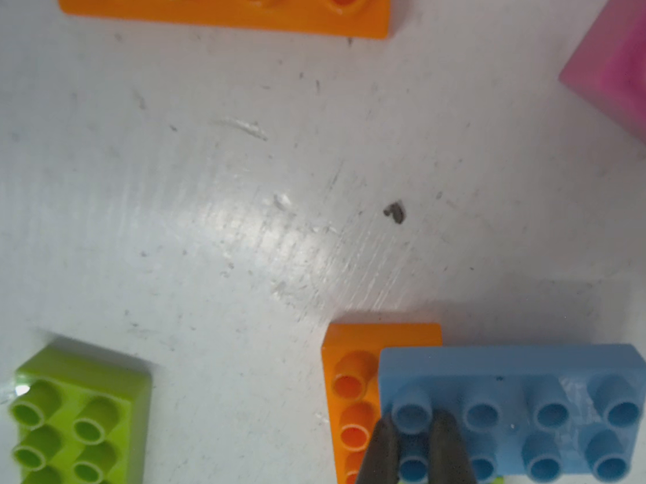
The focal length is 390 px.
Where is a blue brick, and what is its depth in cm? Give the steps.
Location: (543, 404)
Opposite edges: (392, 416), (641, 413)
Size in pixels = sqrt((641 - 392)^2 + (416 - 413)^2) = 249 px
Actual size ≈ 5.9 cm
Distance = focal length * actual size / size in pixels = 390 * 5.9 / 249 = 9.2 cm
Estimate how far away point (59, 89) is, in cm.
8.1
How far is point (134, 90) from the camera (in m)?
0.080
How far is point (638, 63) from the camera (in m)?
0.064
